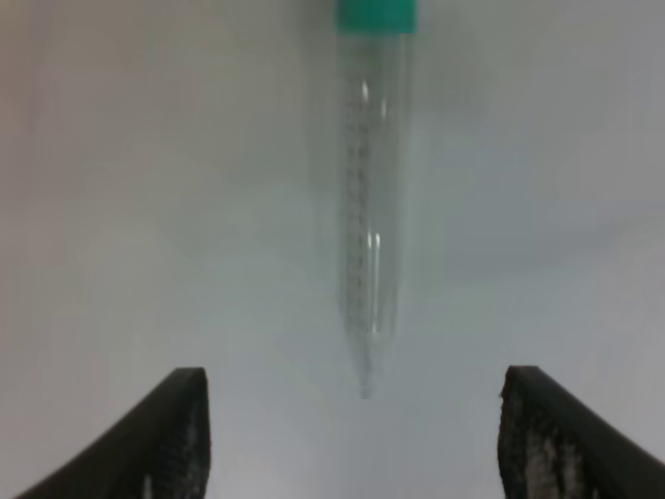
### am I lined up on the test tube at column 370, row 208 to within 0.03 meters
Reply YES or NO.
YES

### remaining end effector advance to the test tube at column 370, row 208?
0.09 meters

